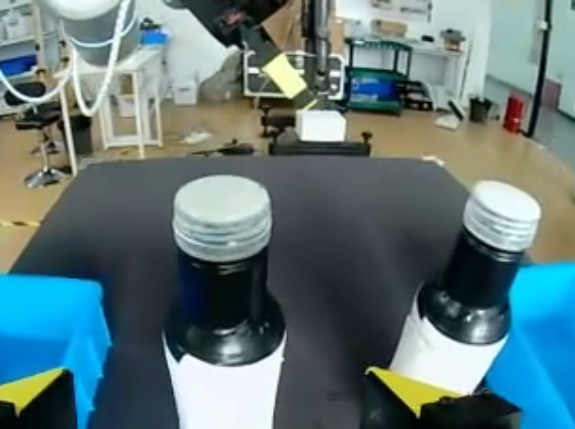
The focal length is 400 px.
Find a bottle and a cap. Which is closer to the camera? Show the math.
Bottle: pixel (227, 333), depth ≈ 17.0 cm
Cap: pixel (223, 211), depth ≈ 14.9 cm
Depths: 14.9 < 17.0
Answer: cap
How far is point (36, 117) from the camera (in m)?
2.297
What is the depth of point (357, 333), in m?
0.358
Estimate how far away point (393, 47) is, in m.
3.609
